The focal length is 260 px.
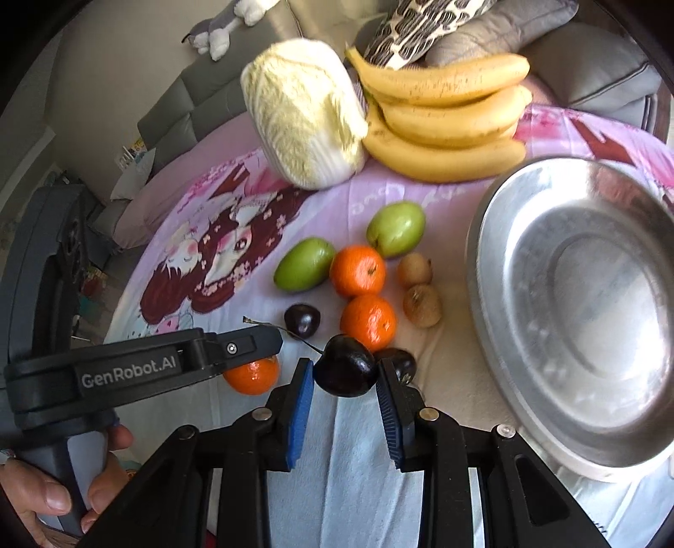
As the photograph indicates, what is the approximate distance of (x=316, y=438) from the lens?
5.82 inches

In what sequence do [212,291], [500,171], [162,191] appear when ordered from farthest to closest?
[162,191], [212,291], [500,171]

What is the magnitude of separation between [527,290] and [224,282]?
0.28m

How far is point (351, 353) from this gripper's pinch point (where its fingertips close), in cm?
2.4

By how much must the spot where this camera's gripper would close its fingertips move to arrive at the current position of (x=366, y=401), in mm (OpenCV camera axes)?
(14, 27, 20)

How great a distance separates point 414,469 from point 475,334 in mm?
101

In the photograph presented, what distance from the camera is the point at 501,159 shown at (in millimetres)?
180

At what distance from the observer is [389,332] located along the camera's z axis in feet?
0.49

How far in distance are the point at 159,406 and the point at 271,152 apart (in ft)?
0.98

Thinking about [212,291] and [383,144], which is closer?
[383,144]

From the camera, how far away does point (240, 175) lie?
401mm

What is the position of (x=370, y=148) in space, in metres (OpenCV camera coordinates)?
(0.028, -0.143, 0.218)

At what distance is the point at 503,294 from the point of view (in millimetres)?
139

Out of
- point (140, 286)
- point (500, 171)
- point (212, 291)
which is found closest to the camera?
point (500, 171)

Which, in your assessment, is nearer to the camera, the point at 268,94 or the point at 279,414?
the point at 279,414

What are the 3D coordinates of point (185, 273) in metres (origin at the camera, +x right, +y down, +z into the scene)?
(-0.219, -0.034, 0.316)

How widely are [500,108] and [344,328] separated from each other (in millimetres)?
235

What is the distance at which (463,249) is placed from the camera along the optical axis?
171 millimetres

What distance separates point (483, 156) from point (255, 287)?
24.6cm

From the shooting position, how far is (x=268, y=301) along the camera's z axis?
223 millimetres

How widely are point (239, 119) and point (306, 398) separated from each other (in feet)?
3.77

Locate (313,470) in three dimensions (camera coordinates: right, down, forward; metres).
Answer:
(-0.018, 0.110, 0.137)

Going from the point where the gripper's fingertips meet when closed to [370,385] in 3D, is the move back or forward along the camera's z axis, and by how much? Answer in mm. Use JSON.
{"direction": "back", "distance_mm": 20}

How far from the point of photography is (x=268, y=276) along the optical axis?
238 millimetres

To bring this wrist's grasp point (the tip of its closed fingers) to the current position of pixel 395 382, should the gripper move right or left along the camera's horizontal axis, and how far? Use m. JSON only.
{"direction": "right", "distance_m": 0.020}

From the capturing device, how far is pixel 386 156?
0.21 metres

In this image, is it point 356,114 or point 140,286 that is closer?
point 356,114
